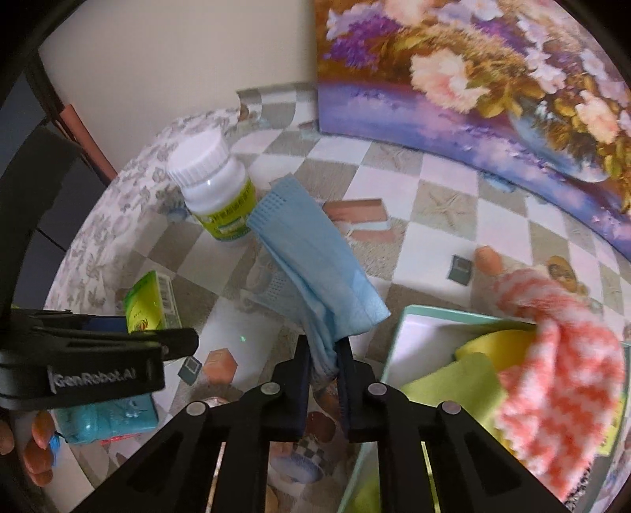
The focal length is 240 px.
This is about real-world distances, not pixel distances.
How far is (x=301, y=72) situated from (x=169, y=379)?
47.0 cm

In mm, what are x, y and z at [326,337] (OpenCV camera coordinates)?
(3, 28, 111)

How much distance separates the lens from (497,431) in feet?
0.29

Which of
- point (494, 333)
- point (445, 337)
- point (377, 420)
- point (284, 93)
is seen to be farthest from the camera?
point (284, 93)

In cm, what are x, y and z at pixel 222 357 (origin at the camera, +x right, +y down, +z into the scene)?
(-7.9, 6.4, 17.8)

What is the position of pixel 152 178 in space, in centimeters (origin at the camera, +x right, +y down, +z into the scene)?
(-29.4, -17.6, 32.5)

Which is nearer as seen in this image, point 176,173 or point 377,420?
point 377,420

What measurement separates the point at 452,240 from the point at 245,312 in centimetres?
18.7

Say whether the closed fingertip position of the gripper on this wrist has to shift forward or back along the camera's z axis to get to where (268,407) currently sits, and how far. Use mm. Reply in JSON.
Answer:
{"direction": "back", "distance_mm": 59}

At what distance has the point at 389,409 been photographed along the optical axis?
0.07 metres

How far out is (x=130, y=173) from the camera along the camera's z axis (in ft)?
1.20

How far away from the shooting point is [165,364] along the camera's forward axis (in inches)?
7.03

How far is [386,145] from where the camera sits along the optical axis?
254 millimetres

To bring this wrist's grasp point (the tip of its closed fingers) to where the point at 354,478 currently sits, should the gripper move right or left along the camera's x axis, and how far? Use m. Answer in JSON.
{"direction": "right", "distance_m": 0.019}

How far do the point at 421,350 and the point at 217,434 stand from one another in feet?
0.45

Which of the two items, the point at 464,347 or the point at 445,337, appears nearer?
the point at 464,347

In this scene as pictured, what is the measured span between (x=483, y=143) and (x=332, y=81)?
189 millimetres

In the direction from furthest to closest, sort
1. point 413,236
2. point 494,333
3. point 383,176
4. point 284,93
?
point 284,93, point 383,176, point 413,236, point 494,333

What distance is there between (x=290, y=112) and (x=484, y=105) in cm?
27.6

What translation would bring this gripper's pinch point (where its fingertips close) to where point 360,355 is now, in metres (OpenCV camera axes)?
(0.028, 0.018, 0.035)

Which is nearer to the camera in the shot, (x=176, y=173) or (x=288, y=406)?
(x=288, y=406)

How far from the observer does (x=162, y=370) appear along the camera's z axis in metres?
0.08

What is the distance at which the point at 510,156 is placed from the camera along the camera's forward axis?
7.25 inches

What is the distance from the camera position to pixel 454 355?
14.7 cm

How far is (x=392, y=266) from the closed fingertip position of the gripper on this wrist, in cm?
9.4

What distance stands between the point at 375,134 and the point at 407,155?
0.158 feet

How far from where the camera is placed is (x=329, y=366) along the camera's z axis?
0.346 ft
